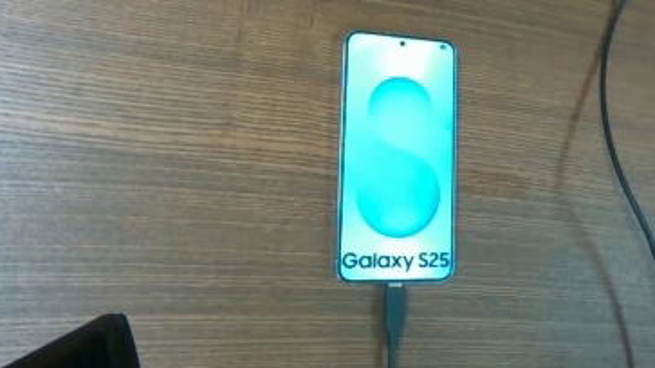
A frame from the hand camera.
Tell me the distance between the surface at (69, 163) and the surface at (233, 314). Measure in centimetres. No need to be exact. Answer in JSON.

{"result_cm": 11}

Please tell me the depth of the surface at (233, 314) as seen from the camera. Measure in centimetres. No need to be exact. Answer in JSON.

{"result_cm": 33}

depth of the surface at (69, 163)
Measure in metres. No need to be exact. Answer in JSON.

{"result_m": 0.32}

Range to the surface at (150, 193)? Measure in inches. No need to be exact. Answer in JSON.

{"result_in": 13}

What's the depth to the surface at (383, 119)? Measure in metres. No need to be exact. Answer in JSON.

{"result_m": 0.34}

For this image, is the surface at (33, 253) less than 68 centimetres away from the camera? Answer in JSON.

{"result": true}

